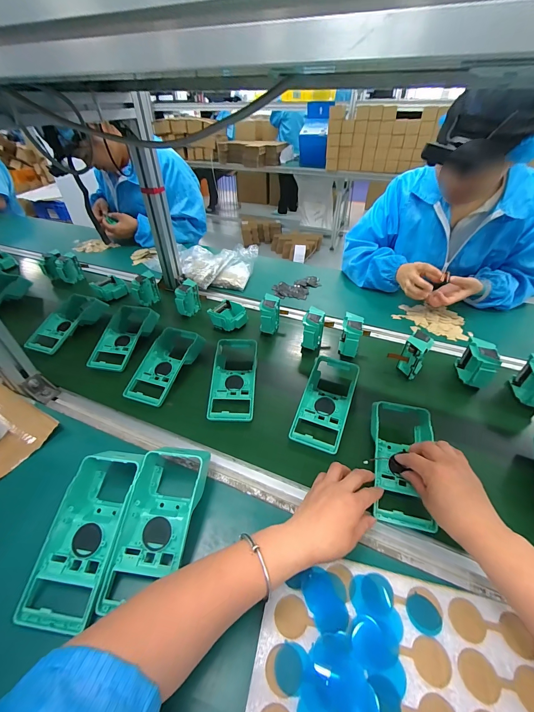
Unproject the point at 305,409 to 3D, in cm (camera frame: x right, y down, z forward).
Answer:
(6.7, 9.3, 50.6)

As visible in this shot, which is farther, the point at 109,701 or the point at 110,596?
the point at 110,596

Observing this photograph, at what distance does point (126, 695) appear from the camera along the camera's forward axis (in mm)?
206

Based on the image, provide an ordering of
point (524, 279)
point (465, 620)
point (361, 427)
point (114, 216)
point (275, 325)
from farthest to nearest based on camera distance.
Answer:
point (114, 216) > point (524, 279) > point (275, 325) > point (361, 427) > point (465, 620)

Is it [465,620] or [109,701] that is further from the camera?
[465,620]

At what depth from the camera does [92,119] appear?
0.54 m

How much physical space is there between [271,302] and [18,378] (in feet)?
1.70

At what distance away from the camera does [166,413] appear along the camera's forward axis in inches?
20.87

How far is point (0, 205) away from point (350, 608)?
2.69 meters

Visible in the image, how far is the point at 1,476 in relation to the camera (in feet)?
1.43

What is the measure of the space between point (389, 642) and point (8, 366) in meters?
0.68

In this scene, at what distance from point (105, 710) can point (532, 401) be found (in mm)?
697

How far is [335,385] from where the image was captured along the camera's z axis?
59.9 centimetres

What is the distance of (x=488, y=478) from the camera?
456 mm

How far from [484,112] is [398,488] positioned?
2.293 feet

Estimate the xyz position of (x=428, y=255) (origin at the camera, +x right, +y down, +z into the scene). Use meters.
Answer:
(0.464, -0.289, 0.838)

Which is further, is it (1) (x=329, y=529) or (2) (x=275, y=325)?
(2) (x=275, y=325)

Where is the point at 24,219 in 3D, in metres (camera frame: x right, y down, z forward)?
(-1.726, -0.969, 2.073)

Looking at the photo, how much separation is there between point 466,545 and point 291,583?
195 millimetres

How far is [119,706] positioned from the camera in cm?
20.2

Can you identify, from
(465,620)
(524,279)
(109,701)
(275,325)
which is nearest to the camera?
(109,701)

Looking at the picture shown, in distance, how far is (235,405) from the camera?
0.55 m

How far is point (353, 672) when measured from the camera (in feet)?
0.90
